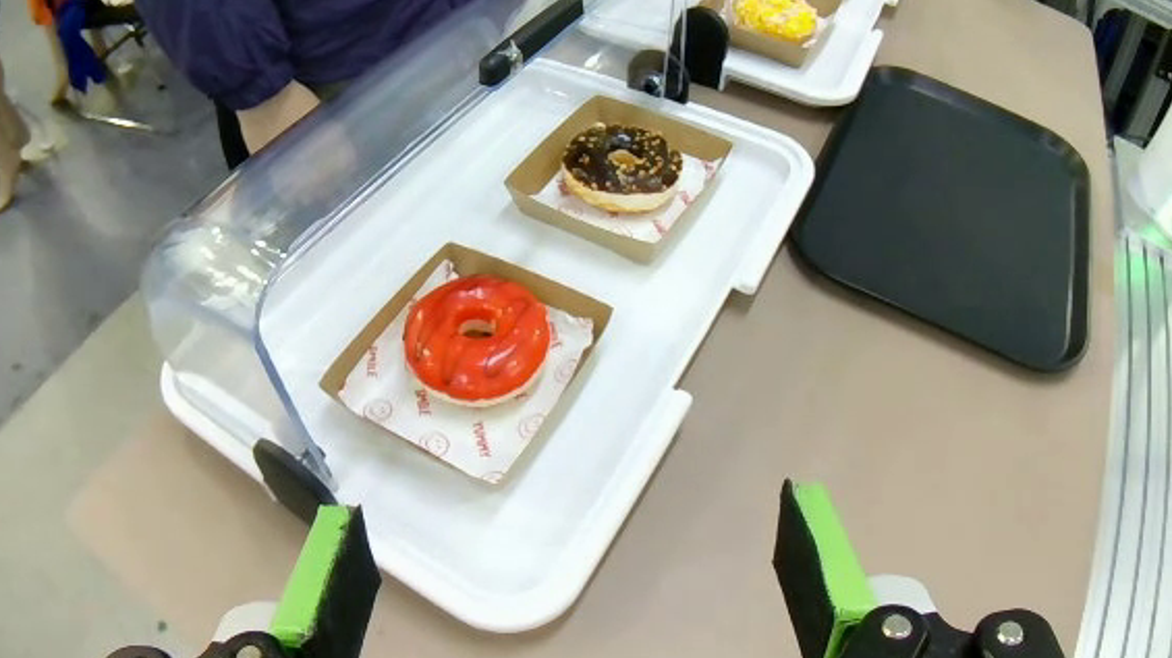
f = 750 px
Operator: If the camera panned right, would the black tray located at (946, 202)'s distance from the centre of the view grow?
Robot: No.
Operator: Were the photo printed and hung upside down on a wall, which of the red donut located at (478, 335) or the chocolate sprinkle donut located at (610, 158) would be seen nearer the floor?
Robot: The chocolate sprinkle donut.
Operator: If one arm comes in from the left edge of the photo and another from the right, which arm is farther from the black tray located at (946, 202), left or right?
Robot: Left.
